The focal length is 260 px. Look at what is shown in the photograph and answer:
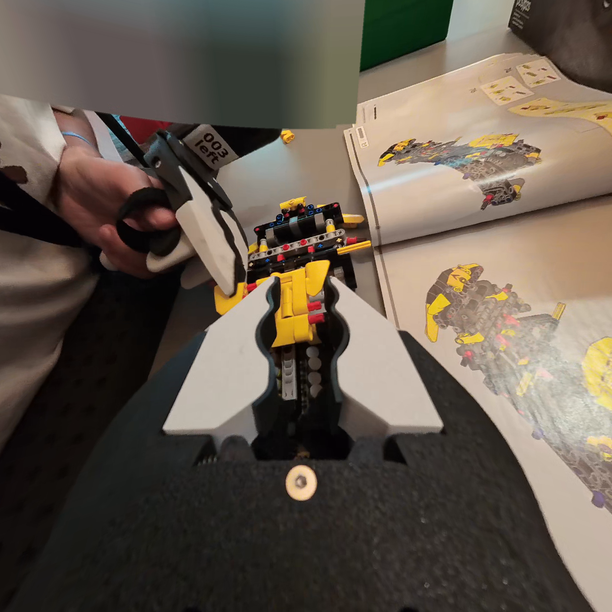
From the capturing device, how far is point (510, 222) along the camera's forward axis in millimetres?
195

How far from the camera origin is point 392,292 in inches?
7.76

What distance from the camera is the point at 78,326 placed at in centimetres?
25.5

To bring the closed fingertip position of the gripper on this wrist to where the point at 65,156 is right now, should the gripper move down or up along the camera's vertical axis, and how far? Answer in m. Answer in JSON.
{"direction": "up", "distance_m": 0.110}

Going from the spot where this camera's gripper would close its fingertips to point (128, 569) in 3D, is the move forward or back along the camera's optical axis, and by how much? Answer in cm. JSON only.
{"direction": "back", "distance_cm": 11.2}

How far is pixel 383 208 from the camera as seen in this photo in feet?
0.652

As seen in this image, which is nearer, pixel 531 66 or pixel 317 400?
pixel 317 400

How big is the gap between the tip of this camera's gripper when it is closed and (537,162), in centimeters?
17.9

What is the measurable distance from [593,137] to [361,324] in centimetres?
21.5

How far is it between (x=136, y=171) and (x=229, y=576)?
0.772 feet

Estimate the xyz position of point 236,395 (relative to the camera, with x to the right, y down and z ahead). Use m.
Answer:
(-0.019, 0.025, 0.071)

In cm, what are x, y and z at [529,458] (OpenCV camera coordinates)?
(11.3, 7.7, 13.0)

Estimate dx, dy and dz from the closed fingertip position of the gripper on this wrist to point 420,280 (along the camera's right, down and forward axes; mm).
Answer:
(88, -5, 42)

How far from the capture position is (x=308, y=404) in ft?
0.473

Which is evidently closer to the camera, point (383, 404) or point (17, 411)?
point (383, 404)

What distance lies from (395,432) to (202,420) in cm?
4.8

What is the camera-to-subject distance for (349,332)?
0.093m

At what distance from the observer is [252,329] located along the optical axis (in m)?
0.094

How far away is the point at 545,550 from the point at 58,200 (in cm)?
33.7

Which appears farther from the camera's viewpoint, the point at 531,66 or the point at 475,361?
the point at 531,66

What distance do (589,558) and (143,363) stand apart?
301 mm

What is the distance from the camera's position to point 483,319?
0.552 ft

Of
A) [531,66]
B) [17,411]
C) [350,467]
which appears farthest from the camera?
[531,66]

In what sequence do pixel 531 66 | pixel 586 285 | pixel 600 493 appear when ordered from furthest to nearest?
pixel 531 66 > pixel 586 285 > pixel 600 493

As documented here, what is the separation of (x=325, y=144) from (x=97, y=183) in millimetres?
263

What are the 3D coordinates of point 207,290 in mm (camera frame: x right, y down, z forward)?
(-103, -16, 268)

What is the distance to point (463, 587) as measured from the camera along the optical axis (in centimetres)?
3.8
